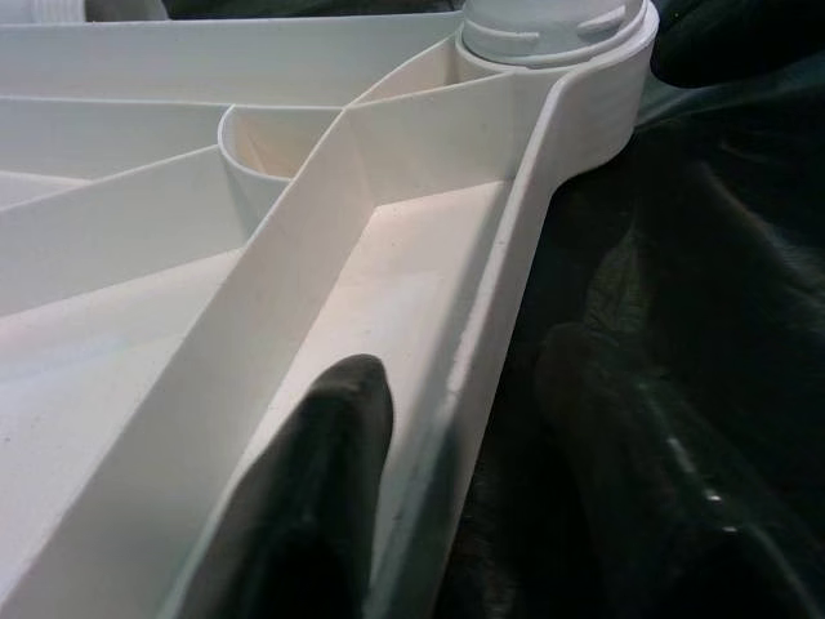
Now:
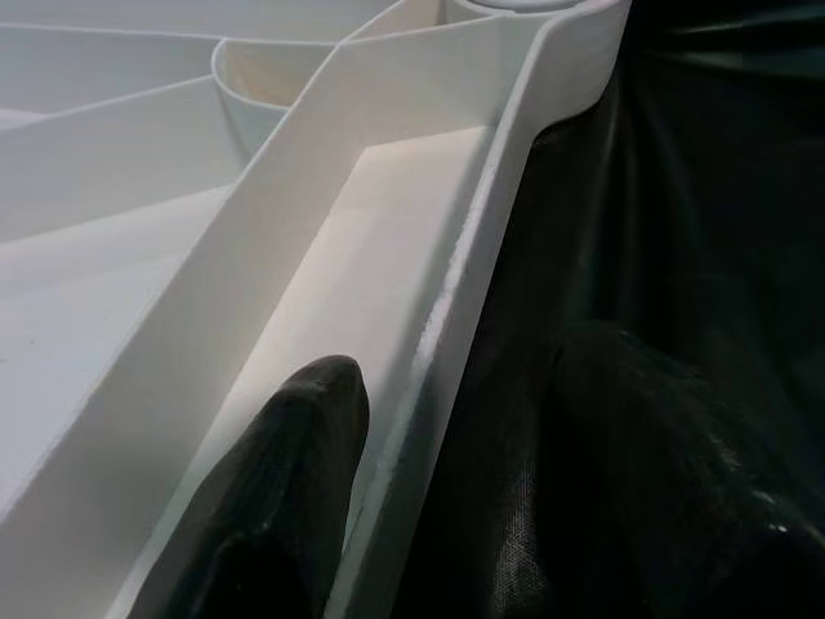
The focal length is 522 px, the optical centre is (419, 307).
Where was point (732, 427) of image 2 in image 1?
on the gripper
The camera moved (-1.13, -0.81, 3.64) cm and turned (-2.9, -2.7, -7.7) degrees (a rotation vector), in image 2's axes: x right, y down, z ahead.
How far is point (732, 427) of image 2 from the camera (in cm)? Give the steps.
Match in image 1: it moves with the camera, so can't triangulate
Estimated depth ≈ 6.5 cm
